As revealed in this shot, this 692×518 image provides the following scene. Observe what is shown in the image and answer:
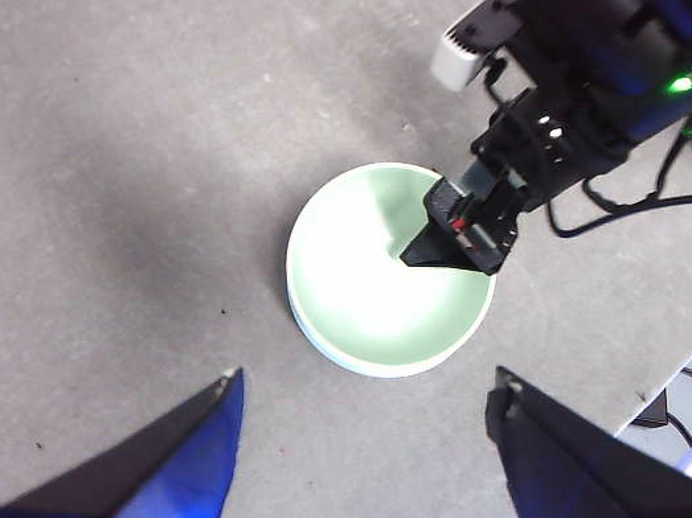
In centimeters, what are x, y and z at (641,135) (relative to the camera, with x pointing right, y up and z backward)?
(14.7, 6.2, -29.6)

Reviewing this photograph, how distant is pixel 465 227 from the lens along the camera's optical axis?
1.199ft

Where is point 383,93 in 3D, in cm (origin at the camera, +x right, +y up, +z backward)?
(3.5, 15.4, -55.9)

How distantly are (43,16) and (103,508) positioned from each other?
58.1 cm

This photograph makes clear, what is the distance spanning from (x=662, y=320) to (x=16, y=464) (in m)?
0.498

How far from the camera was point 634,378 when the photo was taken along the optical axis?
474 mm

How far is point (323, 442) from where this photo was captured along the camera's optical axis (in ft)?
1.408

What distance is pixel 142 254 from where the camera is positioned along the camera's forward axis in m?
0.470

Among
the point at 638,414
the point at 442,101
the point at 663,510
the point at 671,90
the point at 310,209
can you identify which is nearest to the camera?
the point at 663,510

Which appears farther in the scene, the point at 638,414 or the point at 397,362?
the point at 638,414

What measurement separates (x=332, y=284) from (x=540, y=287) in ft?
0.582

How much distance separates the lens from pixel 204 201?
1.622 ft

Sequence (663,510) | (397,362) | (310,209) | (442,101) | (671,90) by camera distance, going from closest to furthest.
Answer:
(663,510) → (671,90) → (397,362) → (310,209) → (442,101)

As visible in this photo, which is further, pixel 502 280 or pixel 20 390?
pixel 502 280

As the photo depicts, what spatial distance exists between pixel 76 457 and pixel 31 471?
28mm

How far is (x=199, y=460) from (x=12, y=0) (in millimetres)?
587

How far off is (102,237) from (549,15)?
356 mm

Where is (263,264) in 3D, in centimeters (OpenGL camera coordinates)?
(-6.5, -0.5, -47.7)

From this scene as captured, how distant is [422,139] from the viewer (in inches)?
21.39

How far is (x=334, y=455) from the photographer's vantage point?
1.400ft

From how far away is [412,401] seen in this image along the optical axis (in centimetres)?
44.7

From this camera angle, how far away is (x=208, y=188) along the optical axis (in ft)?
1.639

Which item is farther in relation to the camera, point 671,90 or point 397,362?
point 397,362
